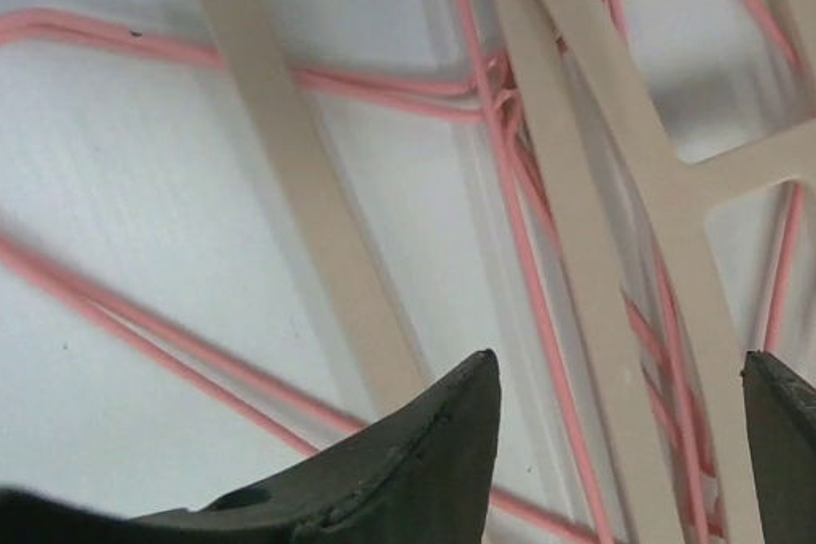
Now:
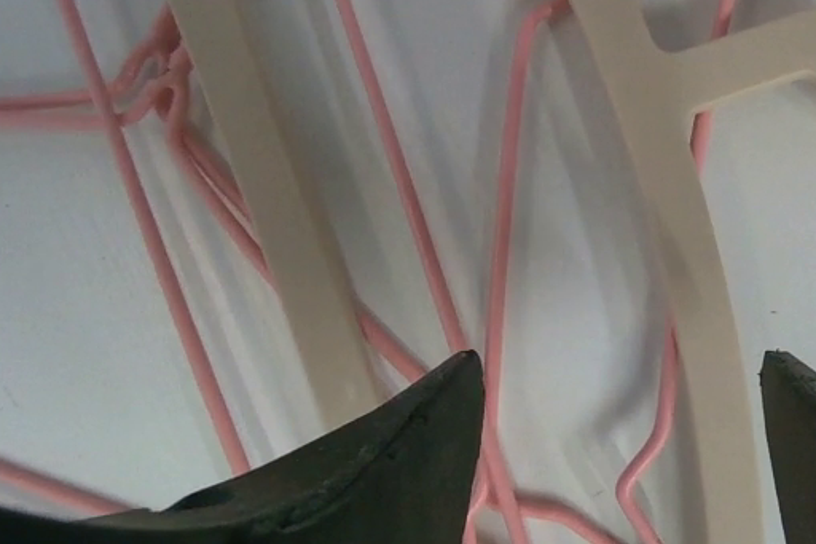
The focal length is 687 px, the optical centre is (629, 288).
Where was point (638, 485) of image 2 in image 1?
hidden
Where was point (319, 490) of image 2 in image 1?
on the gripper
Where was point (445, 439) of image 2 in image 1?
on the gripper
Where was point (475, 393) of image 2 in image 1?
on the gripper
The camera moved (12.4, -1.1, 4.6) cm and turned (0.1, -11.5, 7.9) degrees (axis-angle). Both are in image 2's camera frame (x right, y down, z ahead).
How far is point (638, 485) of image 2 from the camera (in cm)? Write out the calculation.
Match in image 1: hidden, so can't triangulate
Depth by eye ≈ 19.6 cm
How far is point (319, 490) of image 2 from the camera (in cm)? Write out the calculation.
Match in image 1: it moves with the camera, so can't triangulate
Depth by eye ≈ 7.7 cm
